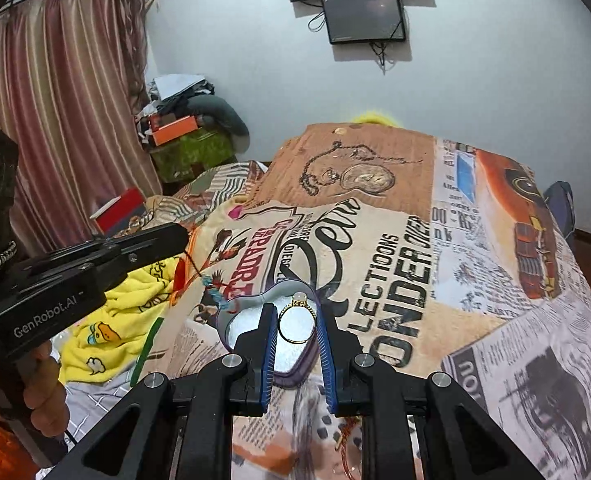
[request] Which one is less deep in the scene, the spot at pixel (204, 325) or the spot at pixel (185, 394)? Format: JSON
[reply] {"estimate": "spot at pixel (185, 394)"}
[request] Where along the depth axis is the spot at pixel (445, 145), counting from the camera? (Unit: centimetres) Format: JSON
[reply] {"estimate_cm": 59.8}
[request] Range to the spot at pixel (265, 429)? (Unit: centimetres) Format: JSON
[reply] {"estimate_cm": 16.5}
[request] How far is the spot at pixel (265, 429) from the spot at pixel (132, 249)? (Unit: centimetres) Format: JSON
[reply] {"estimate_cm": 17.2}
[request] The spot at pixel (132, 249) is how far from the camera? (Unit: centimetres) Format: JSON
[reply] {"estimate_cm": 11.1}
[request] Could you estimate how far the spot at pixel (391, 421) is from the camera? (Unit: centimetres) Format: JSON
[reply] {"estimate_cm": 5.0}
